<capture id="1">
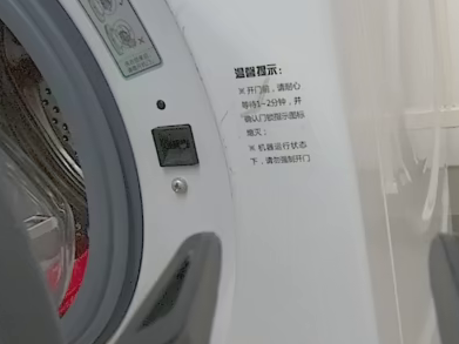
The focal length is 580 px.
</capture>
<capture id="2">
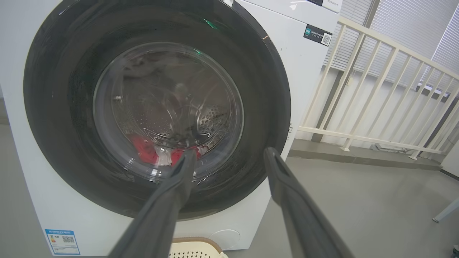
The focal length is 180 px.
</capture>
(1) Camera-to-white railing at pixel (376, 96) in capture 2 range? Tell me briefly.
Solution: Roughly 152.6 cm from the viewpoint.
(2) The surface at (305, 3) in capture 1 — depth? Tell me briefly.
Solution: Looks like 23.9 cm.
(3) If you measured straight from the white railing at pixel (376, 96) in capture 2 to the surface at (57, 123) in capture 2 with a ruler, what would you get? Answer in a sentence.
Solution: It's about 205.8 cm.
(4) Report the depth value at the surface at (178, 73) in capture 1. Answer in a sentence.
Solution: It's about 29.4 cm away.
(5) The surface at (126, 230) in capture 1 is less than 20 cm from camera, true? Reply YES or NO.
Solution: NO
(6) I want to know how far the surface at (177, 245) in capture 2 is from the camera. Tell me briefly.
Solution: Approximately 47.2 cm.
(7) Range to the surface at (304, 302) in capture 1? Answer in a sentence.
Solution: It's about 28.9 cm away.
